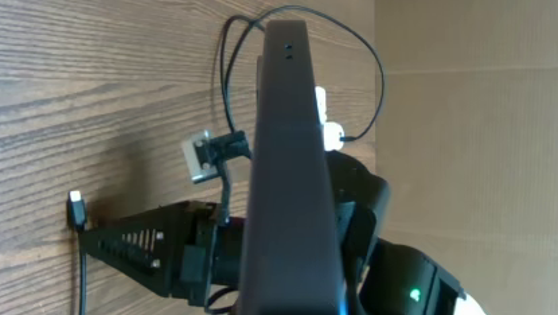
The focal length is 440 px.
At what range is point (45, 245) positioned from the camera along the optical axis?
342 millimetres

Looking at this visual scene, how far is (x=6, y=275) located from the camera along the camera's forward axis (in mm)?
318

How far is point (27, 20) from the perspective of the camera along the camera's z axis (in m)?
0.325

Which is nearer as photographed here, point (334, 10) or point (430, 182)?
point (334, 10)

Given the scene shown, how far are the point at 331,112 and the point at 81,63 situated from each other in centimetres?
53.0

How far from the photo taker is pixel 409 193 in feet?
3.448

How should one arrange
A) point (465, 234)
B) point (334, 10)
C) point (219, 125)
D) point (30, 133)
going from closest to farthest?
point (30, 133), point (219, 125), point (334, 10), point (465, 234)

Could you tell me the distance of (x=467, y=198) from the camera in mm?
985

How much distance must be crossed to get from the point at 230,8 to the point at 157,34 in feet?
0.435

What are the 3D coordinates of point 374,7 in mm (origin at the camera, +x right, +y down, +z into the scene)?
(232, -364, 1050)

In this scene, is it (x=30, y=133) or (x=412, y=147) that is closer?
(x=30, y=133)

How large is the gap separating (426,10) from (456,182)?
1.324 ft

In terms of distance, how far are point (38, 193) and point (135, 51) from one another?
155 mm

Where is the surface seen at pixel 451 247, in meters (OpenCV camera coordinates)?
(0.403, 0.210, 1.011)

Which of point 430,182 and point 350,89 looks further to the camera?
point 430,182

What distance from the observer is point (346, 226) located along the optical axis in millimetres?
309

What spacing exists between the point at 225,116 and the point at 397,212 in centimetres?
66.7

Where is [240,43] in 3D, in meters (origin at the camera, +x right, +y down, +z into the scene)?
(-0.049, -0.144, 0.557)

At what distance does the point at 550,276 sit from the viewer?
0.912 m

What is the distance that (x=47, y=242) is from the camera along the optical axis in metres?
0.344

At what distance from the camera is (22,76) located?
0.322m

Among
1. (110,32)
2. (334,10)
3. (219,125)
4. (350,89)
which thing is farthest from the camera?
(350,89)

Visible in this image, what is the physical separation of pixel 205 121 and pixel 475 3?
2.421ft
